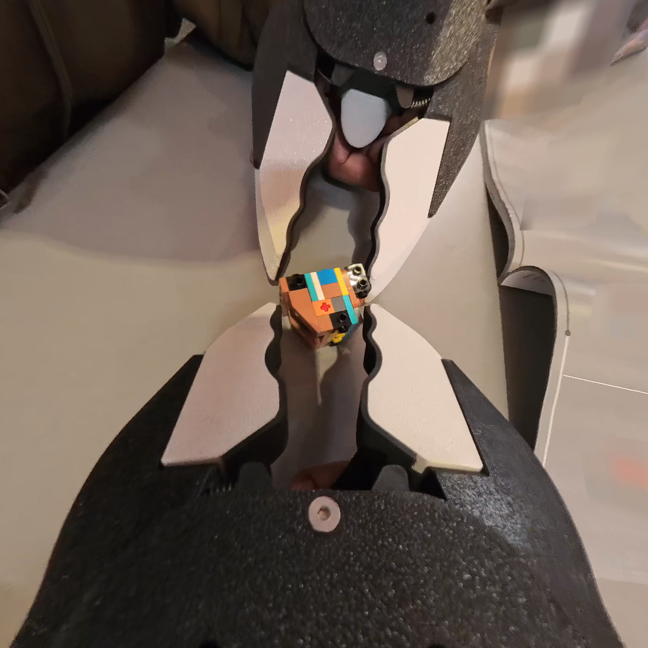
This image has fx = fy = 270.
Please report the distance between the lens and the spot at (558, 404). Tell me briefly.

0.145 meters from the camera.

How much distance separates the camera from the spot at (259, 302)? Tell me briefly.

Maybe 0.167 meters.

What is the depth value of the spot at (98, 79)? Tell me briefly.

Its depth is about 0.186 meters.

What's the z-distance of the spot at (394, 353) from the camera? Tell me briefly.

0.095 meters, roughly.

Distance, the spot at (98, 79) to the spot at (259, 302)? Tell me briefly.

roughly 0.193 meters

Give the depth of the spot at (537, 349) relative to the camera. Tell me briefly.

The depth is 0.184 meters.

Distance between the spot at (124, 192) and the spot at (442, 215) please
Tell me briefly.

Looks like 0.227 meters.

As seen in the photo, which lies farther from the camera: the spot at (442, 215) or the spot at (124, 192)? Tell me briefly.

It's the spot at (442, 215).

